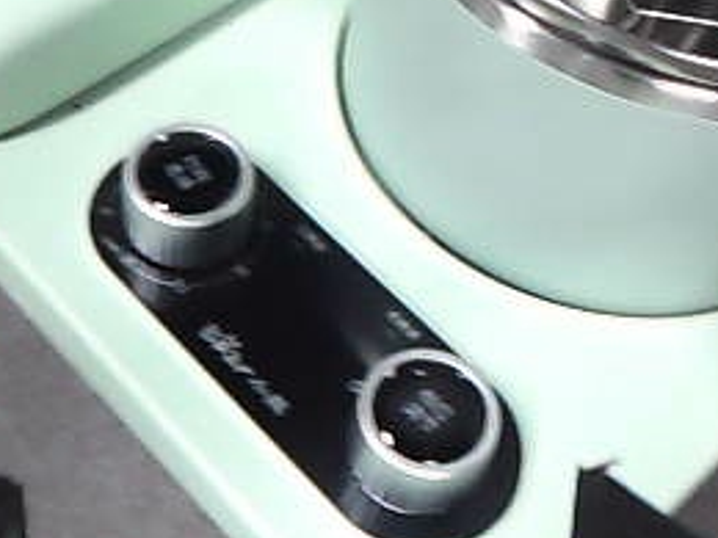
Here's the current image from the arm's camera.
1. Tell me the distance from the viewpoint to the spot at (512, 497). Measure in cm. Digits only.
29.7
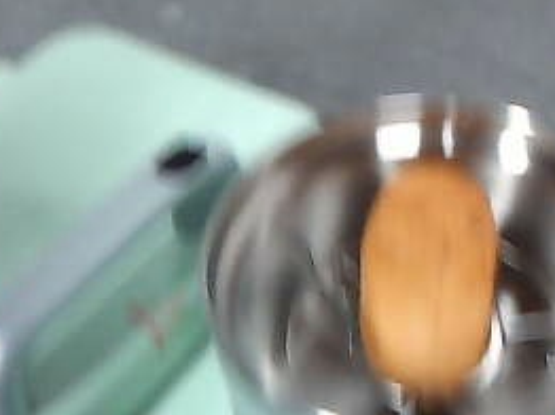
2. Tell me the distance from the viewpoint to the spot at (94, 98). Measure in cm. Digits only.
47.4
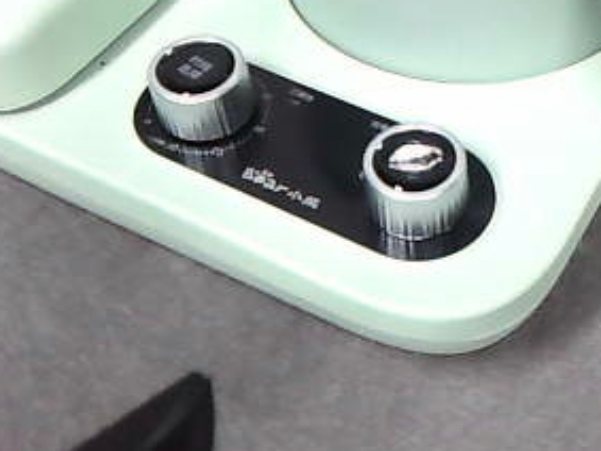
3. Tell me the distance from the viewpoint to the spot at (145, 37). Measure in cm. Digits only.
37.4
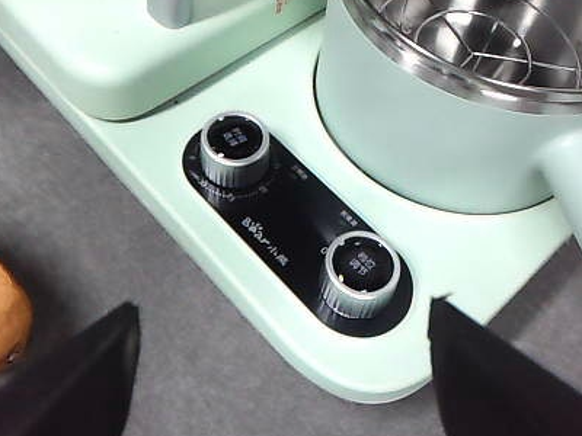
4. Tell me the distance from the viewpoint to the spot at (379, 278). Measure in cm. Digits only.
28.4
